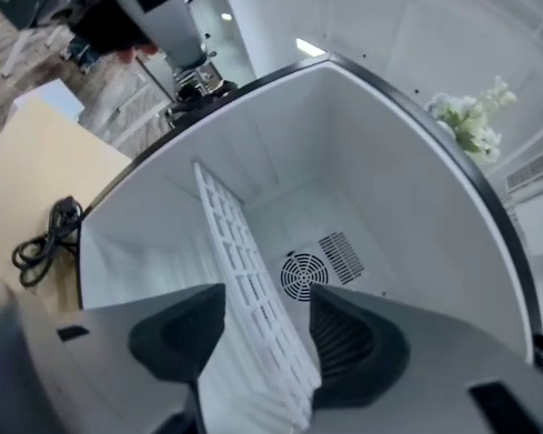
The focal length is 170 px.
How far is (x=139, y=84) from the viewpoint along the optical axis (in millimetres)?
1757

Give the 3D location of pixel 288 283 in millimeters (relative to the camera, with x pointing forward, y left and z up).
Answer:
(279, -28, -114)

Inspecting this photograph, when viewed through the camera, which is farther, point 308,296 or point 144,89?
point 144,89

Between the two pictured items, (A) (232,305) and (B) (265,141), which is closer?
(B) (265,141)

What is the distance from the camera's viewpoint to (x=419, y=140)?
9.9 cm

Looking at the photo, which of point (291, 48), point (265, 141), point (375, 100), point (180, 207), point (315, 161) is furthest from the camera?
point (291, 48)

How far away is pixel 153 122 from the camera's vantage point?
77.42 inches

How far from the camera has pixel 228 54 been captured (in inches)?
133.39

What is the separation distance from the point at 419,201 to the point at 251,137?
196 mm

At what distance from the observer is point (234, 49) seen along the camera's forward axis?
3.295m

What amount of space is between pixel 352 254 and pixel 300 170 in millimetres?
177

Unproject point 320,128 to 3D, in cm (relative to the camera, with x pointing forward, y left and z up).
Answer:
(21.6, -7.1, 12.7)

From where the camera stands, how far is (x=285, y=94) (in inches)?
6.22

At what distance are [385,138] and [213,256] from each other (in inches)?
13.18

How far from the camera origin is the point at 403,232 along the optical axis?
170 mm

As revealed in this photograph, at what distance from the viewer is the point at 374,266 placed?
10.20 inches

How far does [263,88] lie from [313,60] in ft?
0.244

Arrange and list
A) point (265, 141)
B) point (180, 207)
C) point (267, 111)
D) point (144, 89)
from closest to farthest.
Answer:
point (267, 111)
point (265, 141)
point (180, 207)
point (144, 89)

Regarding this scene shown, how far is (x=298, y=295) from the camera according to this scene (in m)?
0.271

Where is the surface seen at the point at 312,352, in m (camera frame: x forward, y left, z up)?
(0.240, -0.068, -0.228)

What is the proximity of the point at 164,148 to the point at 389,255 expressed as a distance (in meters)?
0.337

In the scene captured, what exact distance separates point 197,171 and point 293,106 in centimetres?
14.0

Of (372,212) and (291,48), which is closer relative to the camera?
(372,212)
